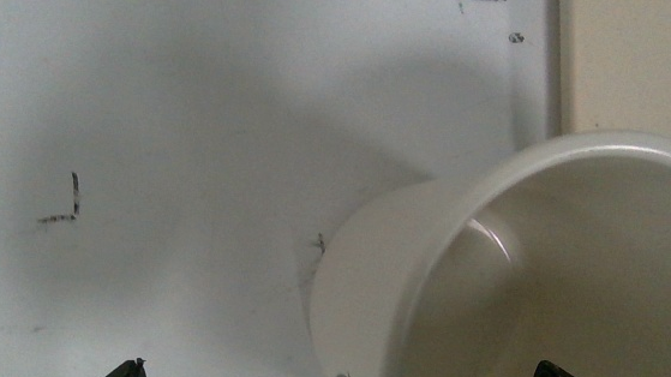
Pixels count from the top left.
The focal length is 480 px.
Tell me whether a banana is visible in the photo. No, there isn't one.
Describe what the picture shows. A close-up from above of an off-white, cup-like container on a pale surface with a few black marks, with dark tips just visible at the bottom edge.
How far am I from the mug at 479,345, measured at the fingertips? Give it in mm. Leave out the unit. 99
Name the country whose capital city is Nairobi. Kenya
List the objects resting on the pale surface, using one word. Cup
